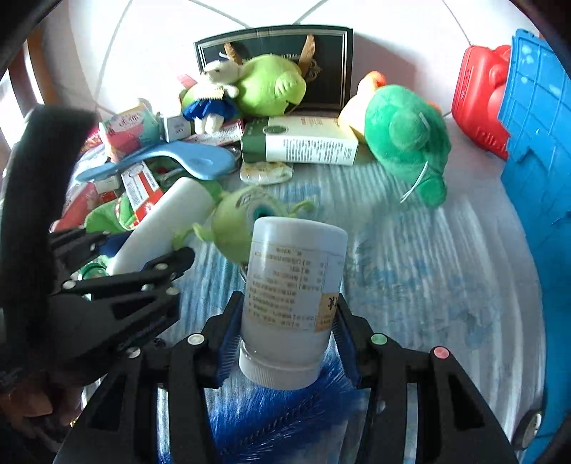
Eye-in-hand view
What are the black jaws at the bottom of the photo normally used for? Gripping and picking up objects
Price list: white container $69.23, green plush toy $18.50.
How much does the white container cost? The white container costs $69.23.
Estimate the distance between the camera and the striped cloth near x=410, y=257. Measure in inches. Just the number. 7.3
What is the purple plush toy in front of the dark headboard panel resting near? That plush toy is green, not purple.
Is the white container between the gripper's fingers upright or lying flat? It is roughly upright.
